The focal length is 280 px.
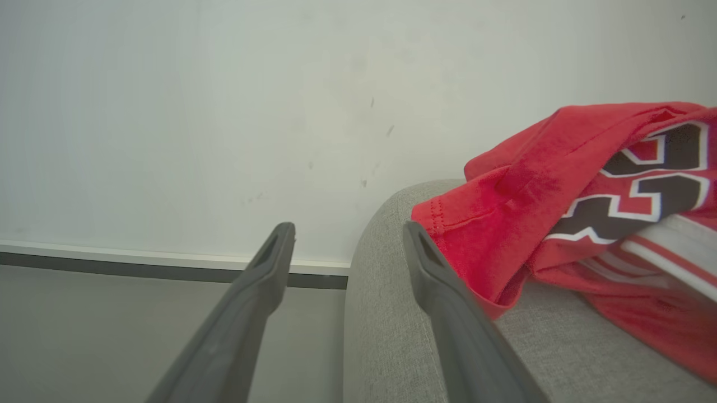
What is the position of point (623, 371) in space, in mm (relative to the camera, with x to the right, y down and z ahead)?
(116, 65, 112)

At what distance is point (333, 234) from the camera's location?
50.5cm

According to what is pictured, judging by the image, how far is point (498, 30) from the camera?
338mm

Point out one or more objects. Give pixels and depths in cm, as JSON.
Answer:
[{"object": "white wall", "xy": [168, 112], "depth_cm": 38.9}]

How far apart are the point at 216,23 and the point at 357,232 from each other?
0.36 m

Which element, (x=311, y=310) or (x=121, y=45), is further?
(x=311, y=310)

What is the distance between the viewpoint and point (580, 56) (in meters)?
0.35

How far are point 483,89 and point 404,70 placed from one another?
115 millimetres

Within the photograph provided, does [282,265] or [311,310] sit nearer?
[282,265]

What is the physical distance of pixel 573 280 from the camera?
0.421 ft

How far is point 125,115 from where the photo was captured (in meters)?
0.39

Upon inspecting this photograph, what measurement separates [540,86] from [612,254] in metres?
0.35

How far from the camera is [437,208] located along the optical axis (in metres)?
0.15

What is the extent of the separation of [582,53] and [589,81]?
4.1 cm

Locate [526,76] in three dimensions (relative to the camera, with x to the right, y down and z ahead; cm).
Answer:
(23.1, -20.2, 36.6)

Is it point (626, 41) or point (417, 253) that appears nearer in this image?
point (417, 253)

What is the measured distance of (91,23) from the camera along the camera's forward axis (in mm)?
327

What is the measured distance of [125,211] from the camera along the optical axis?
1.565 ft
